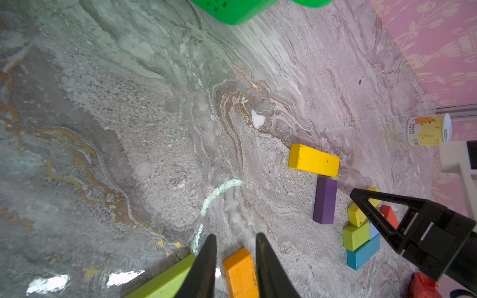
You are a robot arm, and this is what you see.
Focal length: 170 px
From the fingertips, how far forward (along the gripper axis) is the orange block at column 241, row 273?
(A) 18 millimeters
(B) 32 millimeters
(C) 57 millimeters
(B) 32 millimeters
how far left-right is the orange block at column 241, row 273 relative to the hand
right: 5 millimeters
